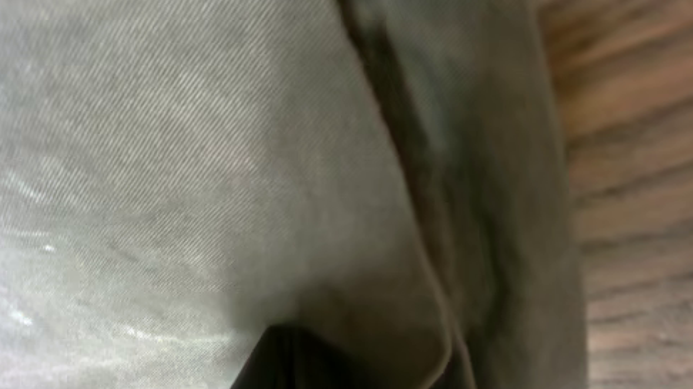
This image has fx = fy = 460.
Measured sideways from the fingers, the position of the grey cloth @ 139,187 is 3.0 centimeters left.
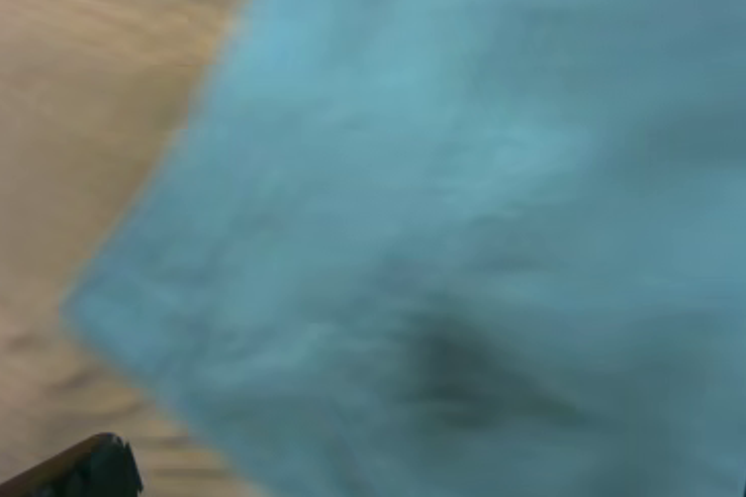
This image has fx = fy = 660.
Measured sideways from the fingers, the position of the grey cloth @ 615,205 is 5.7 centimeters right.
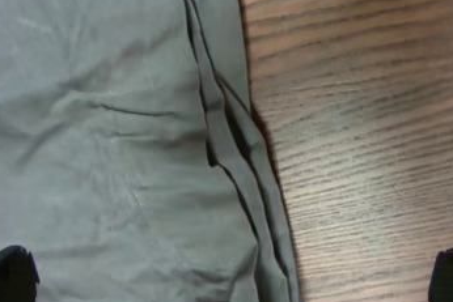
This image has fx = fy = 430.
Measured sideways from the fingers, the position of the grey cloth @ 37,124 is 9.8 centimeters left.
